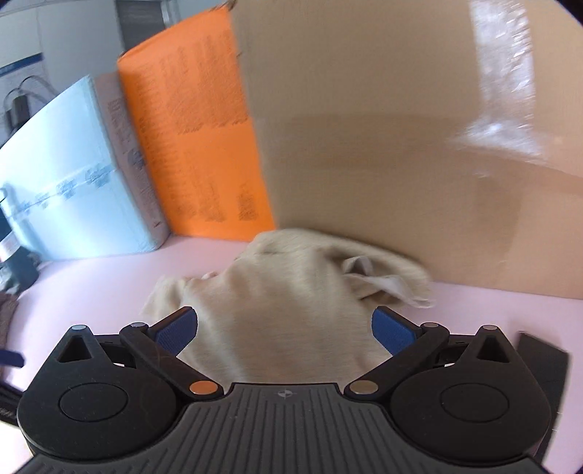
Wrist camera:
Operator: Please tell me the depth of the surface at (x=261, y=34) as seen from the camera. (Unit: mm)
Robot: 166mm
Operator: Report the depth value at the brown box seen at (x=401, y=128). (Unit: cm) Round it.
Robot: 16cm
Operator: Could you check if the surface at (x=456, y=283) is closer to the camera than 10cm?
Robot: no
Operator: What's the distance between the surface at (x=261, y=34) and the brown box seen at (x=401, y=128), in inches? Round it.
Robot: 5in
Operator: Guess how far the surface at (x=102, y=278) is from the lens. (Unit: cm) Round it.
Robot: 35cm
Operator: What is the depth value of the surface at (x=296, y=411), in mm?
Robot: 49mm
